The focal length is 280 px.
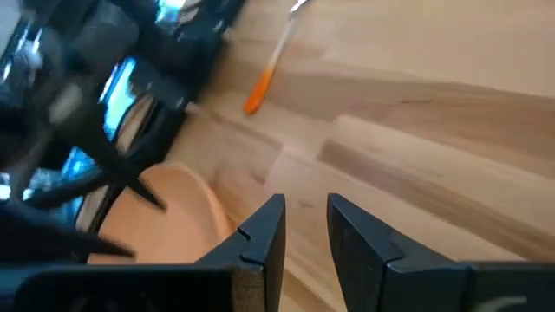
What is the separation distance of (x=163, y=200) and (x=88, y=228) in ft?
0.513

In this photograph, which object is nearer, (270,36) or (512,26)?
(512,26)

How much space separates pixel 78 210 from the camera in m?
0.477

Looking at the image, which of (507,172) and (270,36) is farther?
(270,36)

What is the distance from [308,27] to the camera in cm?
29.2

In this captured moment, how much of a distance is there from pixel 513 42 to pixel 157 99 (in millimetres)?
393

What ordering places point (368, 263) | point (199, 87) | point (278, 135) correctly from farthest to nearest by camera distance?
point (199, 87)
point (278, 135)
point (368, 263)

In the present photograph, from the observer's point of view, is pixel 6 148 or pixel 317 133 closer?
pixel 6 148

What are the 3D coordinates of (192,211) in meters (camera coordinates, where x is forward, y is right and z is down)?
(0.318, -0.100, 0.061)

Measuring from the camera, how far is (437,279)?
0.043 m

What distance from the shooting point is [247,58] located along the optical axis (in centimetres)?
33.9

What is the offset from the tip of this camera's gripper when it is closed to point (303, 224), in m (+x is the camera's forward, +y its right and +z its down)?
(0.119, 0.009, 0.036)

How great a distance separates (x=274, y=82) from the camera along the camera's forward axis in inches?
11.74

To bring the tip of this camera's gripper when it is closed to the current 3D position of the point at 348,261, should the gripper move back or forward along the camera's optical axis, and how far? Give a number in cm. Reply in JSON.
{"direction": "back", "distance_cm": 2.7}

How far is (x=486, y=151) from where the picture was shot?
6.62 inches

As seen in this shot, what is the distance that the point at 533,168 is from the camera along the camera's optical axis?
6.02 inches

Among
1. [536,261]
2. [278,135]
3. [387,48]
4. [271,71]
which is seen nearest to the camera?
[536,261]

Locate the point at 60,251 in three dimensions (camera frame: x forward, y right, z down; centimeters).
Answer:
(15.3, -12.1, 5.2)

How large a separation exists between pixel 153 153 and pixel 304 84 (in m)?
0.227

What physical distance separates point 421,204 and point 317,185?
78mm

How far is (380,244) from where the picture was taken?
0.066m

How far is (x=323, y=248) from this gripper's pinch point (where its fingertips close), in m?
0.116

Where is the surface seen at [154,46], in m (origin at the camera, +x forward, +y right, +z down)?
(0.328, -0.147, -0.130)

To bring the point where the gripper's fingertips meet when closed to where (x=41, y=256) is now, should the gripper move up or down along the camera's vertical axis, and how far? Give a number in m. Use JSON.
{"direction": "down", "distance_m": 0.036}

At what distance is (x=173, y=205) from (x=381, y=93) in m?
0.266

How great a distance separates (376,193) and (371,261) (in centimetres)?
14.2

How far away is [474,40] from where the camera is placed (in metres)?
0.190
